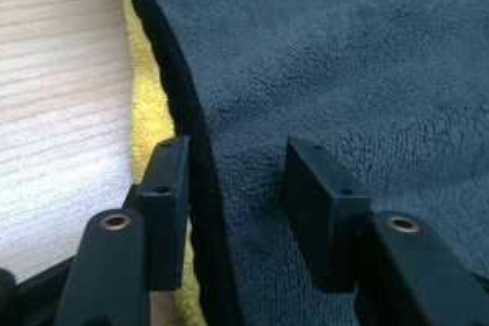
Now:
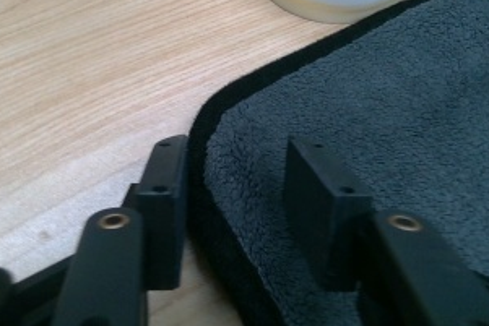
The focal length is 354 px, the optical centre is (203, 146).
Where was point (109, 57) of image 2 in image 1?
out of view
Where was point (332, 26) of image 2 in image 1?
out of view
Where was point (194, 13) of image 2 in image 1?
out of view
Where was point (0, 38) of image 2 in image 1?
out of view
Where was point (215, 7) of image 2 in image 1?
out of view
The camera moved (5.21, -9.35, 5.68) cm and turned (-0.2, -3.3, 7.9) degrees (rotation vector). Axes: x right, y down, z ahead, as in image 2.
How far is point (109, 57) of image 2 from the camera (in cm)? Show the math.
Match in image 1: out of view, so can't triangulate
Estimated depth ≈ 14.0 cm
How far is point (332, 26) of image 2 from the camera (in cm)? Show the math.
Match in image 1: out of view, so can't triangulate
Estimated depth ≈ 15.1 cm
